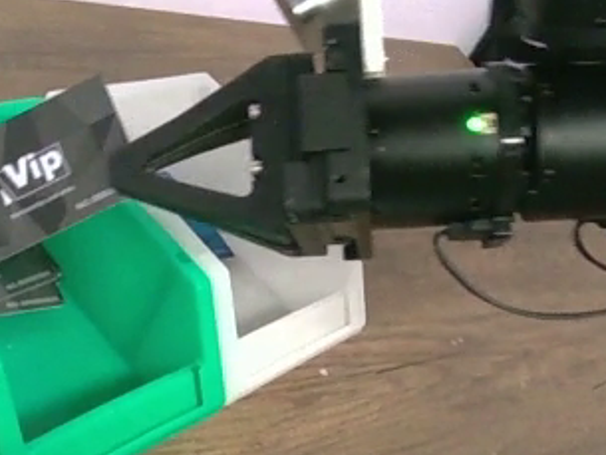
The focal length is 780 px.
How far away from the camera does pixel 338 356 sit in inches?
18.83

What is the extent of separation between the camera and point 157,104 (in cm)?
47.4

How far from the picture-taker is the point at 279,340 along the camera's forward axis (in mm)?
405

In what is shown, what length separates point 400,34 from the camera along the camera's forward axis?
0.906 meters

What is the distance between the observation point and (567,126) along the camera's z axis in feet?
0.881

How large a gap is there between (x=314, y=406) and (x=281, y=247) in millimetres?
174

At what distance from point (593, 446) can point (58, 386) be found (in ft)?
1.178

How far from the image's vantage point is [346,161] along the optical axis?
0.837 ft

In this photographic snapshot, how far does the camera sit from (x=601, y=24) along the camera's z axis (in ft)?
0.827

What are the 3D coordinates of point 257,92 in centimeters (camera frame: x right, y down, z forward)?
(-1.7, -4.8, 28.8)

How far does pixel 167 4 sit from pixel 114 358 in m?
0.419

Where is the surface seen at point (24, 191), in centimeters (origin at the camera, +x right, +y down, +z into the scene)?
(-11.3, -1.4, 31.2)

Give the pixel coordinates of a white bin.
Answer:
(293,301)

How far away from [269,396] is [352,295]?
0.077 metres

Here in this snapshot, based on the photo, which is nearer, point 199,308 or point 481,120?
point 481,120

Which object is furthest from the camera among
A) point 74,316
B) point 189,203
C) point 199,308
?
point 74,316

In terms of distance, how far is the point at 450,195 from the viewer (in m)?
0.277

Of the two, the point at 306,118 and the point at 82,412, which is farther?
the point at 82,412
